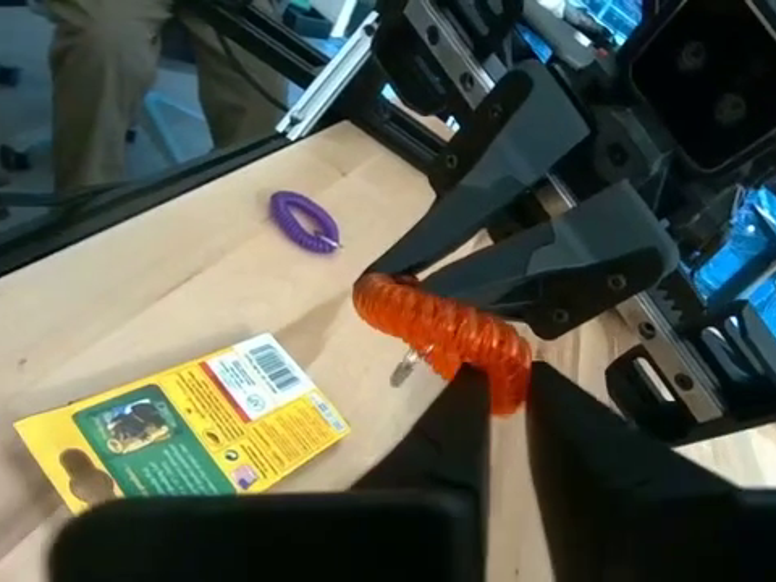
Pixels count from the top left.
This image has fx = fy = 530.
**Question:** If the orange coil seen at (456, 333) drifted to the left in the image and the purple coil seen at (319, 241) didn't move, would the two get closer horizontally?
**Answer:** Yes.

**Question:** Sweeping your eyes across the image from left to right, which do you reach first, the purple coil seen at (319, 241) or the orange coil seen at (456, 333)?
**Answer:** The purple coil.

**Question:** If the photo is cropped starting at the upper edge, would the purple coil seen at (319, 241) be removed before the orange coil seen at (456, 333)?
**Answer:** Yes.

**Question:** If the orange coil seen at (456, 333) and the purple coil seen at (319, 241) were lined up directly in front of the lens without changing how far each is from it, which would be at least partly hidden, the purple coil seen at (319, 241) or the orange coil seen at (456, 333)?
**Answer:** The purple coil.

